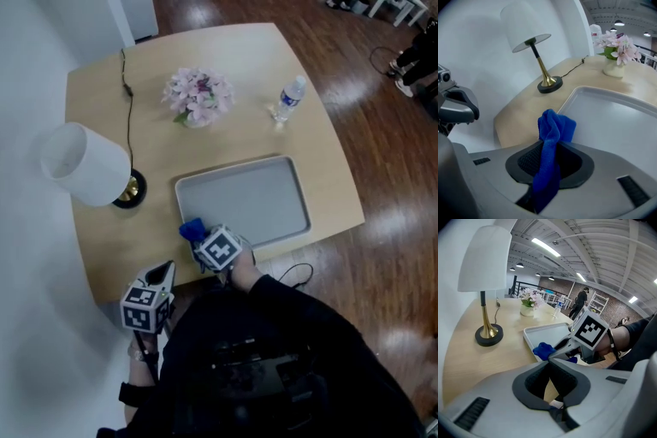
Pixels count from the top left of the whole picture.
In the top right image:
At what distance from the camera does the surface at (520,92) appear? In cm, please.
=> 43.8 centimetres
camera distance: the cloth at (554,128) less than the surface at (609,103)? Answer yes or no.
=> yes
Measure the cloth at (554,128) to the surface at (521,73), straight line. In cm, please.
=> 45.8 centimetres
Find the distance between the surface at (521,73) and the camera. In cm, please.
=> 40.2 centimetres
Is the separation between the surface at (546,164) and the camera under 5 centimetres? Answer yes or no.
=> no
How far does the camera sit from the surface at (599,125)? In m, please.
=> 0.110 metres
